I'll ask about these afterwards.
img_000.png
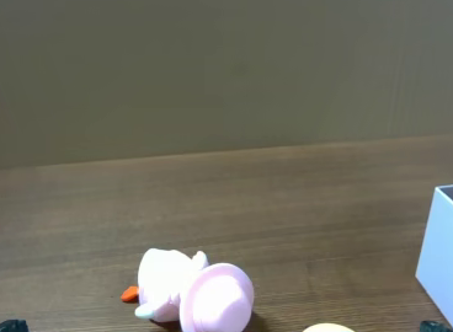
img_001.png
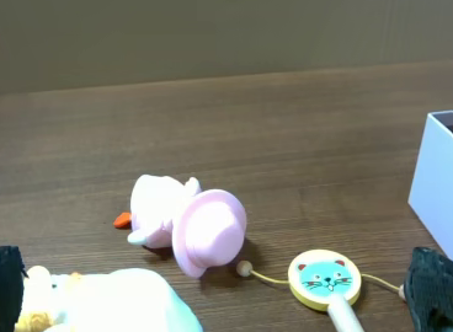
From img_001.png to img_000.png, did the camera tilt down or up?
up
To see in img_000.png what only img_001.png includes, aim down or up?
down
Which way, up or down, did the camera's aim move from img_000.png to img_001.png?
down
